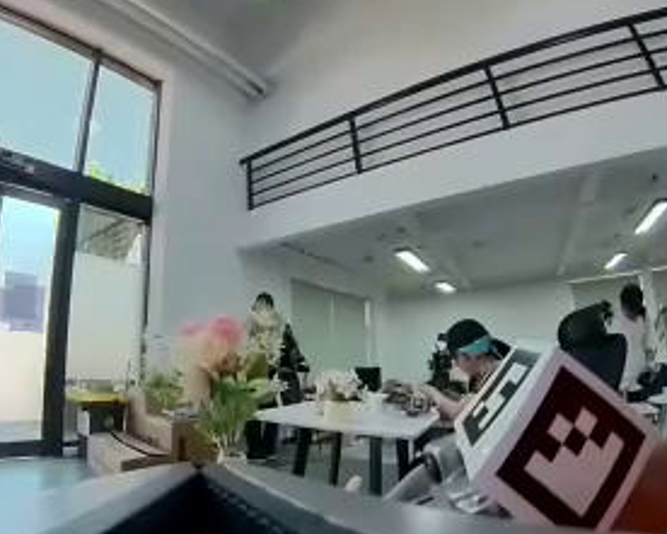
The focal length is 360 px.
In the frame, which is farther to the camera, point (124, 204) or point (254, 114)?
point (254, 114)

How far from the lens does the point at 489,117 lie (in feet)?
11.714

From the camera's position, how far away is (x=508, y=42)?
3583mm

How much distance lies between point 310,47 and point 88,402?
5068mm

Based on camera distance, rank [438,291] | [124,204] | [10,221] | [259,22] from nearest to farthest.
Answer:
[10,221] < [124,204] < [259,22] < [438,291]

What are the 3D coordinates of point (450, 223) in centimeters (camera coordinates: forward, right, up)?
(479.4, 148.1, 54.3)

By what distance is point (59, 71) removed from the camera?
113.13 inches

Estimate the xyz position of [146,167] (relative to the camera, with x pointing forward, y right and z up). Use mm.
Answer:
(3805, -2112, 1214)

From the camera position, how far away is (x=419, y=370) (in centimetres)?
782.3

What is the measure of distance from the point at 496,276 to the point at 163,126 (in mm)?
6542

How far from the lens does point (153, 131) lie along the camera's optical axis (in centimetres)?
395.7

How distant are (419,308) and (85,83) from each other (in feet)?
23.774

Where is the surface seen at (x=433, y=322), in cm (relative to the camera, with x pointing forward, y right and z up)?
(790.8, 211.7, -113.2)

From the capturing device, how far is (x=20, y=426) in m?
2.118

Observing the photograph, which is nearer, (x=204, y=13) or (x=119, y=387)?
(x=119, y=387)

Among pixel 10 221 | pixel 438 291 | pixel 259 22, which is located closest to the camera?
pixel 10 221

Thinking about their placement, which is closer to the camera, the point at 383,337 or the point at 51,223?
the point at 51,223

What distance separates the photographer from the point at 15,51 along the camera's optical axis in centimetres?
242.1

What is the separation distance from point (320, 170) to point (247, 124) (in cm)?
157.1

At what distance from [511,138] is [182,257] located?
3461 millimetres

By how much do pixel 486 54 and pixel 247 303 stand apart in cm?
394.8

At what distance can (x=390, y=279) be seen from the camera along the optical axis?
757.9 cm

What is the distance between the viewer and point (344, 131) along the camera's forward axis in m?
4.290
